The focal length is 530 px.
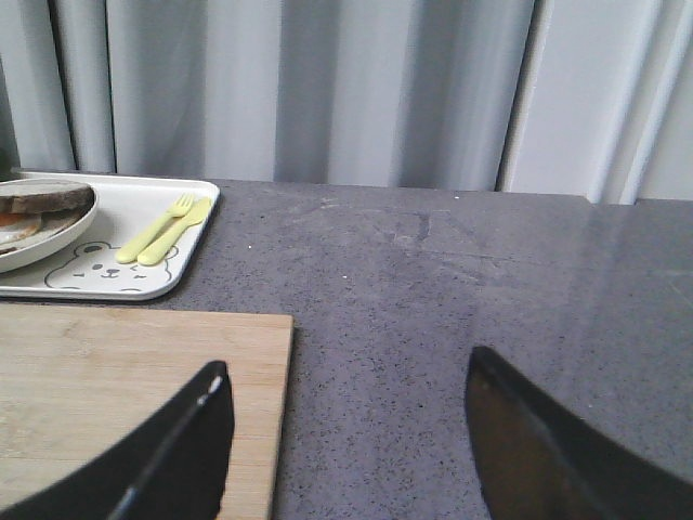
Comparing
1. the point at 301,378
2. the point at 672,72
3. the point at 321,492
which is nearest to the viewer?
the point at 321,492

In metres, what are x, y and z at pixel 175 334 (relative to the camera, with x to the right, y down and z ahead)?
(-0.133, 0.069, 0.427)

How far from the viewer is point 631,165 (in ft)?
2.372

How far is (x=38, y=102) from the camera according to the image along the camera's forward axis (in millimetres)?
699

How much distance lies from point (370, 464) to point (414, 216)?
38.9 cm

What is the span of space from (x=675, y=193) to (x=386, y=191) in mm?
407

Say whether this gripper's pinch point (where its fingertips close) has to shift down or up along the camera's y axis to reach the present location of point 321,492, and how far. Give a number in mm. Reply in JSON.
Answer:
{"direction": "down", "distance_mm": 118}

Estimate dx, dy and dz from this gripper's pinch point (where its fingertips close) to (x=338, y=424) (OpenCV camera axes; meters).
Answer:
(-0.006, 0.092, 0.260)

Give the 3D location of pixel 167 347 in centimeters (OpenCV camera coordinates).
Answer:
(-13.5, 7.7, 41.3)

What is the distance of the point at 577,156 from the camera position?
2.418 feet

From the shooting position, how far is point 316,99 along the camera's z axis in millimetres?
729

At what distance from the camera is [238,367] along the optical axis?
1.302 feet

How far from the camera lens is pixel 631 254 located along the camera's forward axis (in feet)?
2.053

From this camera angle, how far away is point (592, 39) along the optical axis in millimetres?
660

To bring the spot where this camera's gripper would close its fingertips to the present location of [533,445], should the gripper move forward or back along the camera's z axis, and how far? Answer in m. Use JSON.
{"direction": "back", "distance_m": 0.038}

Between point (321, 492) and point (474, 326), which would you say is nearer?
point (321, 492)

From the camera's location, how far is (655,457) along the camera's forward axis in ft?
1.205

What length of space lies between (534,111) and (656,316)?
1.035ft

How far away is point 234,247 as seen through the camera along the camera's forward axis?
0.586 m

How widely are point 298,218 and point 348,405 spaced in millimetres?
314

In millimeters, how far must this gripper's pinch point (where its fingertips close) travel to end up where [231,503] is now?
227

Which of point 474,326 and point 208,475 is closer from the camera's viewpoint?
point 208,475

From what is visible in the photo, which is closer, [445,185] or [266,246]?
[266,246]

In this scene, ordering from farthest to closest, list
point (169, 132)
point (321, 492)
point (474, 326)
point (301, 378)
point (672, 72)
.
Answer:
point (169, 132), point (672, 72), point (474, 326), point (301, 378), point (321, 492)

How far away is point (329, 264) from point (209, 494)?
0.474 metres

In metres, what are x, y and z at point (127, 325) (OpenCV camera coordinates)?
(-0.174, 0.063, 0.433)

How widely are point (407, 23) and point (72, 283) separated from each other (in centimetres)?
49.0
